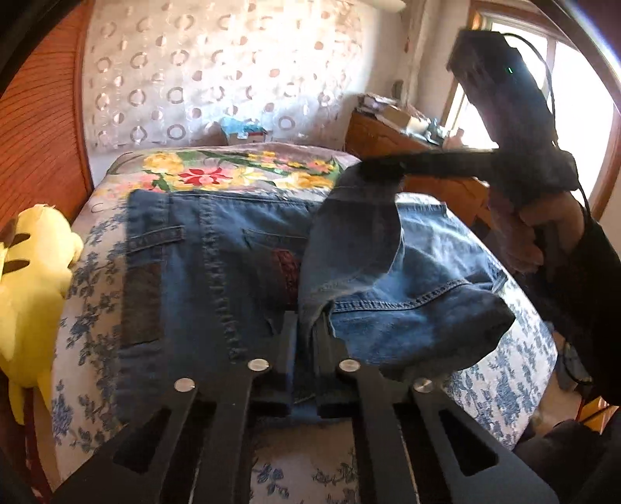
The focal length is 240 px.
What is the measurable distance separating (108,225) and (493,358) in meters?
0.51

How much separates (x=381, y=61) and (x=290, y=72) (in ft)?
3.00

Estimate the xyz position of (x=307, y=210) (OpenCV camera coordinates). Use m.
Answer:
(0.004, -0.056, 0.269)

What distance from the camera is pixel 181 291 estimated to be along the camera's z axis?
15.9 centimetres

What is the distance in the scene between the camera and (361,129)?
1.88m

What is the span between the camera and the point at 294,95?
1.63 meters

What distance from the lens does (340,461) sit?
121mm

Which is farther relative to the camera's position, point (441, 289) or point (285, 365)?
point (441, 289)

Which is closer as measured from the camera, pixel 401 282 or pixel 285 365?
pixel 285 365

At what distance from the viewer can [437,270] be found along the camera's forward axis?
0.737 feet

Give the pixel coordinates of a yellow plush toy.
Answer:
(27, 279)

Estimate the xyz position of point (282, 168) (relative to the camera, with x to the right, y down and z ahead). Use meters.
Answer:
(-0.105, -0.437, 1.080)

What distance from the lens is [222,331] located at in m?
0.15

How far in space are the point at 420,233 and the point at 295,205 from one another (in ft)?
0.59

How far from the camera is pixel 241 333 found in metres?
0.15

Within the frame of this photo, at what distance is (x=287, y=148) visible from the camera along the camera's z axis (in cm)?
126.4

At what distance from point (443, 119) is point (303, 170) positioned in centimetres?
137.4

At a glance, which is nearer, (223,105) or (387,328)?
(387,328)

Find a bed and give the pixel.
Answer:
(92, 294)
